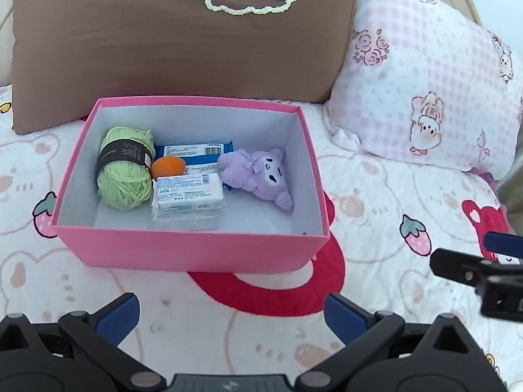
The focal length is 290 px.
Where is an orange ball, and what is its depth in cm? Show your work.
Pixel: (169, 165)
Endpoints: (150, 168), (185, 163)
Size in the image = sqrt((185 - 150)^2 + (168 - 163)^2) = 35 px
Physical size ≈ 4.8 cm
Depth = focal length * physical size / size in the image = 290 * 4.8 / 35 = 39.8 cm
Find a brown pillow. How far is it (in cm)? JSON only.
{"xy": [85, 46], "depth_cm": 35.5}
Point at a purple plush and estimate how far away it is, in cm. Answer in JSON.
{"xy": [257, 173], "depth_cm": 38.6}
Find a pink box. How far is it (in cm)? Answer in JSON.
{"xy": [257, 238], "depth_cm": 27.5}
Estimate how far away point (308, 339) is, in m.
0.327
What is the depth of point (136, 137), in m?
0.362
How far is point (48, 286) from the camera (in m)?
0.317
